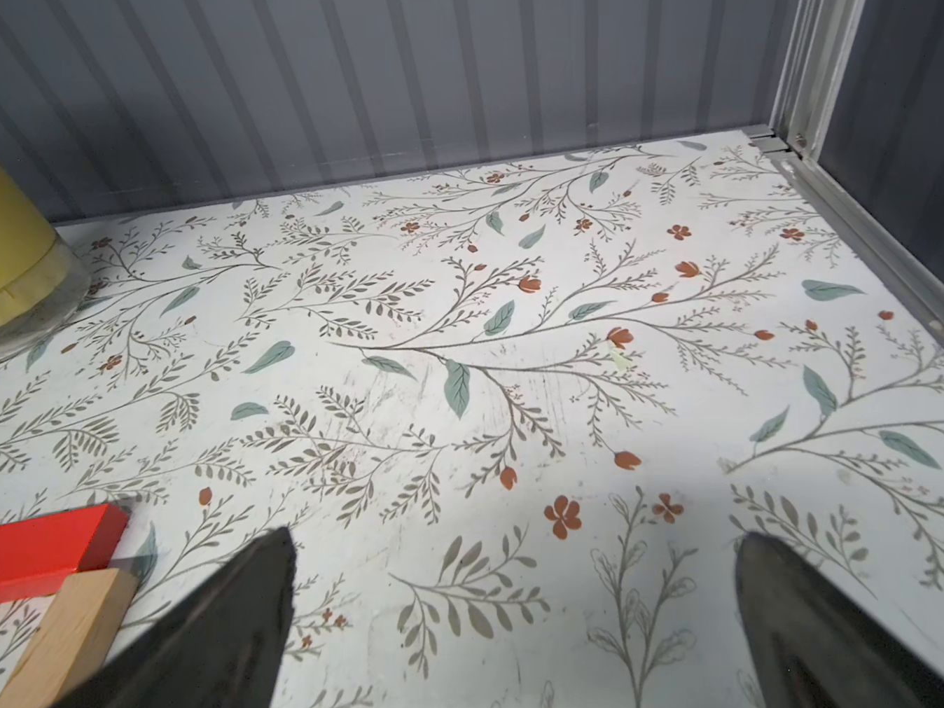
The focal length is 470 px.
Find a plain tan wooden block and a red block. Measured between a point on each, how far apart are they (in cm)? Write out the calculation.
Plain tan wooden block: pixel (68, 646), depth ≈ 18.2 cm
Red block: pixel (21, 559), depth ≈ 20.9 cm
Offset in the image plane ≈ 5.0 cm
Depth offset = 20.9 − 18.2 = 2.7 cm
Distance = √(offset in the image plane² + depth offset²) = √(5.0² + 2.7²) = 5.7 cm
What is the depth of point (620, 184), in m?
0.40
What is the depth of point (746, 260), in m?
0.32
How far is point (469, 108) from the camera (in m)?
0.47
